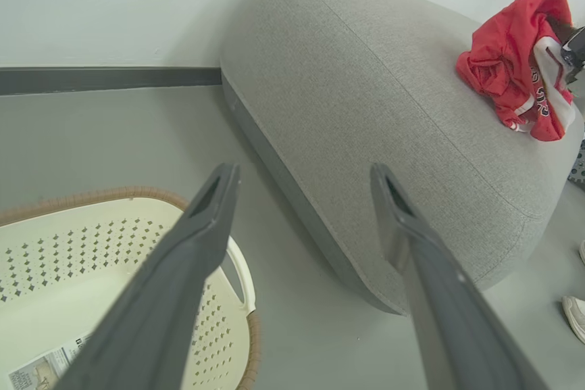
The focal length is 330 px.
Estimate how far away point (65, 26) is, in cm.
44.9
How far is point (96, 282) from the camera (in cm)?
39.2
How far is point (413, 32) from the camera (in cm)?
47.9
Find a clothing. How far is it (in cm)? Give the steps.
Pixel: (511, 66)
Edge pixels: (512, 3), (517, 130)
Apparent size = sqrt((517 - 512)**2 + (130 - 3)**2) = 127 px
Actual size ~ 16.1 cm
Depth = focal length * actual size / apparent size = 330 * 16.1 / 127 = 41.8 cm
